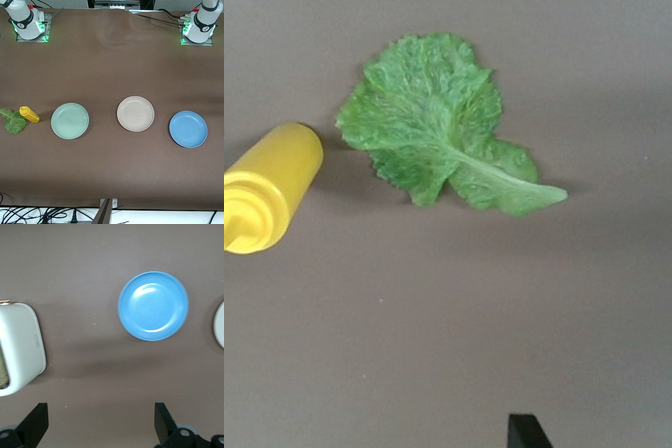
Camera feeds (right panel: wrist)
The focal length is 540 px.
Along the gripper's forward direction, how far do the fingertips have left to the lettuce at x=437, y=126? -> Approx. 9.3 inches
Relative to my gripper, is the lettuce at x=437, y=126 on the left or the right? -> Right
